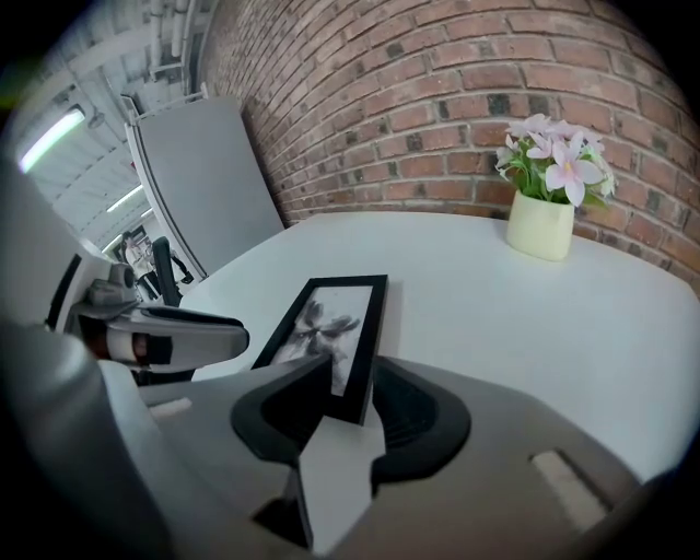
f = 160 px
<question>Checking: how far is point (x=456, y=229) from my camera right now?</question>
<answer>26.4 centimeters or so.</answer>
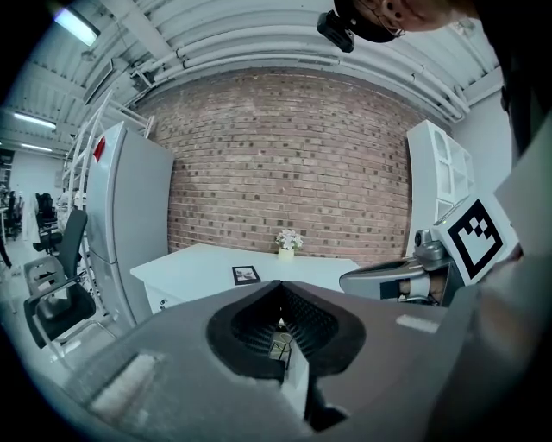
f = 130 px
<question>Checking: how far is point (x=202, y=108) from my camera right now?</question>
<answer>84.5 centimeters or so.</answer>
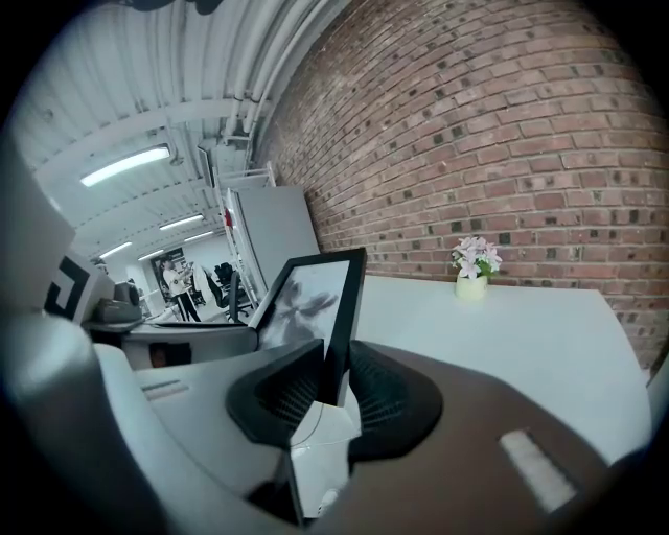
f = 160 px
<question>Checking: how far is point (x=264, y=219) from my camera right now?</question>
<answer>93.2 centimeters or so.</answer>
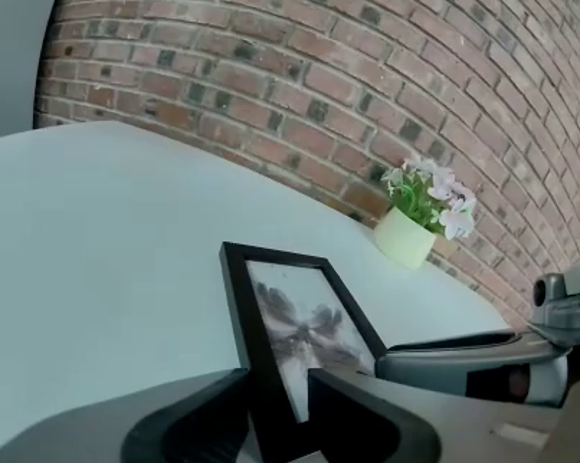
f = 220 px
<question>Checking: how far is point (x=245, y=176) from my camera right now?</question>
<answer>39.5 centimeters or so.</answer>
